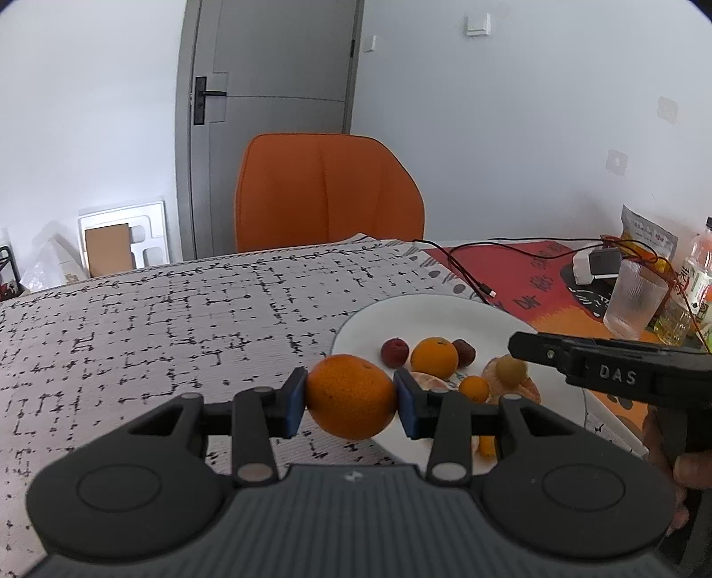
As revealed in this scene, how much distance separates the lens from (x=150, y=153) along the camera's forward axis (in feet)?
3.948

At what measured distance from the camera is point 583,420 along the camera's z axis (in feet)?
0.607

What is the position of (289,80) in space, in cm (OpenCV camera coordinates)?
(-30.6, -104.0, 132.4)

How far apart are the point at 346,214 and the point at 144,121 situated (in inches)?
45.07

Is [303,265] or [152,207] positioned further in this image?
[152,207]

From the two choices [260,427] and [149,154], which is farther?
[149,154]

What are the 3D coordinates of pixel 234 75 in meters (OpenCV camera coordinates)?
(-0.542, -1.011, 1.193)

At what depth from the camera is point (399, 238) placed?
0.791 meters

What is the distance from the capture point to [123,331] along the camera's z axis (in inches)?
10.61

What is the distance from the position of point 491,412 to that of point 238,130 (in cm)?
160.4

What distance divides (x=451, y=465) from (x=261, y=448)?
4.2 cm

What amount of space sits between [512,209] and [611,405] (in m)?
0.738

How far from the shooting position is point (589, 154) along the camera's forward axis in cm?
59.8

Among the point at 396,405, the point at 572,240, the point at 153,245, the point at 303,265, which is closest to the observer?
the point at 396,405

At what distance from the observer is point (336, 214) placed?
76.6cm

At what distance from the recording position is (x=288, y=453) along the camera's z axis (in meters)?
0.196

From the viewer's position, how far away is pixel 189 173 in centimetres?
133.3

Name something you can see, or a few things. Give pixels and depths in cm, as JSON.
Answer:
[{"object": "white cloth", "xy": [155, 319], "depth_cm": 29.2}, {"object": "orange mandarin", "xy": [350, 396], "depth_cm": 12.1}, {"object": "white plate", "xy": [427, 318], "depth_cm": 30.6}]
